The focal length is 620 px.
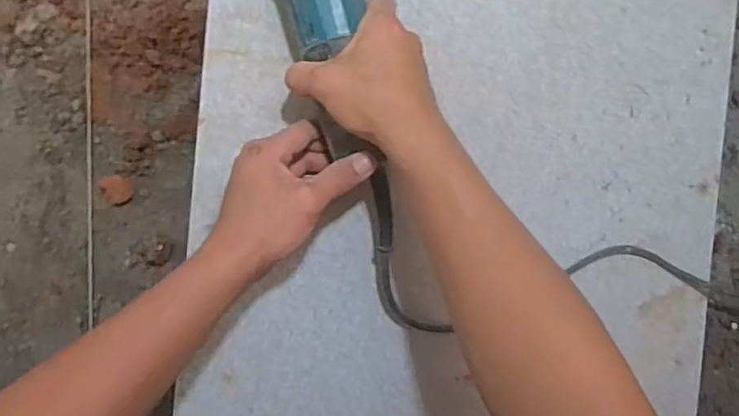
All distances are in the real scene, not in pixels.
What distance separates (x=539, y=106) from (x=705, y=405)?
34.7 centimetres

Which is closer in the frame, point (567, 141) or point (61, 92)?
point (567, 141)

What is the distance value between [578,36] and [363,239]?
27.9 centimetres

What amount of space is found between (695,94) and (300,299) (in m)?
0.43

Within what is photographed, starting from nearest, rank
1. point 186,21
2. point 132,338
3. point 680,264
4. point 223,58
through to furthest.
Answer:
point 132,338 → point 223,58 → point 680,264 → point 186,21

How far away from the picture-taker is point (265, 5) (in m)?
0.54

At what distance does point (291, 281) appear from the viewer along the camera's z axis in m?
0.56

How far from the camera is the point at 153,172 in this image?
2.146 feet

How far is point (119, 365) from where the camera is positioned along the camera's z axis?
1.277 ft

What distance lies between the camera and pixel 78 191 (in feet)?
2.13

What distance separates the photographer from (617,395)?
32.4 centimetres

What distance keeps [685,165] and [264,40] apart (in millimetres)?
416

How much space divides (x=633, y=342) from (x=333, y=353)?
28.8 cm

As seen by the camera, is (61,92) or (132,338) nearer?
(132,338)

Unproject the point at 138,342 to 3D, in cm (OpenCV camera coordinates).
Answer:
(-14.1, 8.3, 39.8)

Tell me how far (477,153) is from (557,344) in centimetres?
25.3

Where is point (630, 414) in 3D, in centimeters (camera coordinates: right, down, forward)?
(13.8, 10.9, 31.9)

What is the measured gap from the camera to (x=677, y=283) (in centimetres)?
58.9

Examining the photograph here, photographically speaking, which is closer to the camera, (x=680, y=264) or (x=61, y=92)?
(x=680, y=264)

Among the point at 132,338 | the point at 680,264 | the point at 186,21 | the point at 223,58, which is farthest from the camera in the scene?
the point at 186,21

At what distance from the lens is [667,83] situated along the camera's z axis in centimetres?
58.0

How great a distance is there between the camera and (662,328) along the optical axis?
1.934 ft

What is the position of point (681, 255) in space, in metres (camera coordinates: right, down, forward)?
(0.309, 0.047, 0.591)
